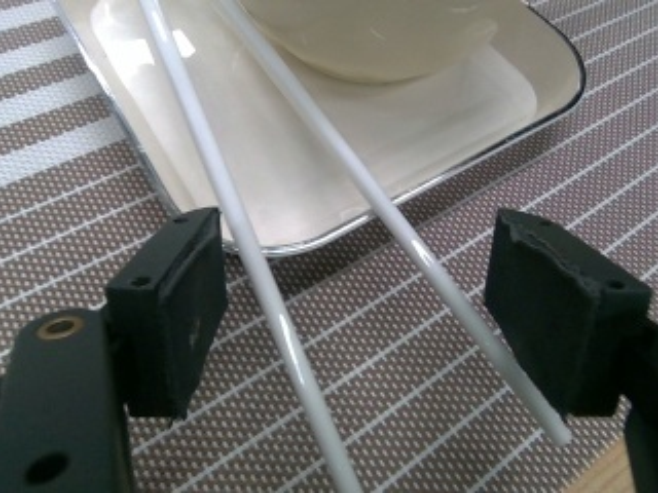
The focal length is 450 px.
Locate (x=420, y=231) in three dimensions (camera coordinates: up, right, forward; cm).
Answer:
(0.5, 2.8, 13.8)

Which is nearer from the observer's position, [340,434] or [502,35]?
[340,434]

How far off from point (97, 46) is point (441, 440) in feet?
0.55

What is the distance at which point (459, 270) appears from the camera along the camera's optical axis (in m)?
0.13

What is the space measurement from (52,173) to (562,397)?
14.6 centimetres

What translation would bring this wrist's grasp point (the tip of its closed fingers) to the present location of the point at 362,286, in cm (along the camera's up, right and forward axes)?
(-0.9, 0.0, 1.6)

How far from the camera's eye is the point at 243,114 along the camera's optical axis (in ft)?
0.49

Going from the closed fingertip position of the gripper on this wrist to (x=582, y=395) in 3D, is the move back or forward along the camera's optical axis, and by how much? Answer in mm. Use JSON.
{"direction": "back", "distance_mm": 38}

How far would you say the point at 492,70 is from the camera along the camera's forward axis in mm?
171

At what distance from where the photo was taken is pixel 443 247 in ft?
0.45

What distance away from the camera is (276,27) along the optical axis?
0.14m

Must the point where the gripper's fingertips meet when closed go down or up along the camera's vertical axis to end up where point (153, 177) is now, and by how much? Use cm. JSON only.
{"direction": "up", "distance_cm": 2.0}

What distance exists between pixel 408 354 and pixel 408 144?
71 millimetres

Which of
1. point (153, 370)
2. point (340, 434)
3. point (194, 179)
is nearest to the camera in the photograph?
point (153, 370)

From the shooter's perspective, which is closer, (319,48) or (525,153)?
(319,48)

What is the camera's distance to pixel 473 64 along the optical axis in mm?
171

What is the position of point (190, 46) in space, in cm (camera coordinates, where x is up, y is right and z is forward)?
(7.3, -5.0, 16.2)

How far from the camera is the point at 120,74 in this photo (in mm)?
152

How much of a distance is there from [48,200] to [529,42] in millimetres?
173

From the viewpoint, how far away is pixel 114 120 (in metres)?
0.15

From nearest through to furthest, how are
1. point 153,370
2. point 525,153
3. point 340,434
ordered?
point 153,370 → point 340,434 → point 525,153

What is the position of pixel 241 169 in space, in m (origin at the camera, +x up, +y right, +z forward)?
(0.024, -0.027, 0.140)

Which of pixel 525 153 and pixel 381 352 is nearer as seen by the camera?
pixel 381 352

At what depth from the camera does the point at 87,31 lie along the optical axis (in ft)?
0.51

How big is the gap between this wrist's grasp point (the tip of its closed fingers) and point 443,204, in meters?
0.04

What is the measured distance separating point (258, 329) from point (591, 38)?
18.9 cm

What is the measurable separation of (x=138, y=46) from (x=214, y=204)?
73mm
